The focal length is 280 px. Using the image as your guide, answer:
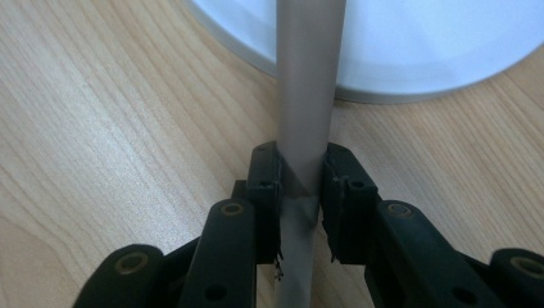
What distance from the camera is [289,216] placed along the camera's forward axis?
0.088 meters

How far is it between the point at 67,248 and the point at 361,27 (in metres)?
0.142

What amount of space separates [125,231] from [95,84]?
0.193 feet

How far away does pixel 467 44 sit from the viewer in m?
0.115

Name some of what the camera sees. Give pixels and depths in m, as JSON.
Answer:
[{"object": "grey handle", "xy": [307, 96], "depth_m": 0.073}]

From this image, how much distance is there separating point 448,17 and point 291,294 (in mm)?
125

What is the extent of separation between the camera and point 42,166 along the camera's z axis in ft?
0.344

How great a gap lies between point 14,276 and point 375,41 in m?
0.163

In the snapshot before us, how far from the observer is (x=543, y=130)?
12.7 centimetres

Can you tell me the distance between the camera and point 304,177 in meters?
0.086

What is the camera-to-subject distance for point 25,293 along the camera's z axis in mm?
102

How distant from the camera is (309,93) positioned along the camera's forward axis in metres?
0.072

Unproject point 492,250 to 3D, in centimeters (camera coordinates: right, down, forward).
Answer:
(9.7, 4.3, 12.1)

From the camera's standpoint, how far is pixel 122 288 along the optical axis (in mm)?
51

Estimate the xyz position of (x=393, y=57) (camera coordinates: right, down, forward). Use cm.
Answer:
(4.9, -3.9, 11.1)

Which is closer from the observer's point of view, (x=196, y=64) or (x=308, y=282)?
(x=308, y=282)
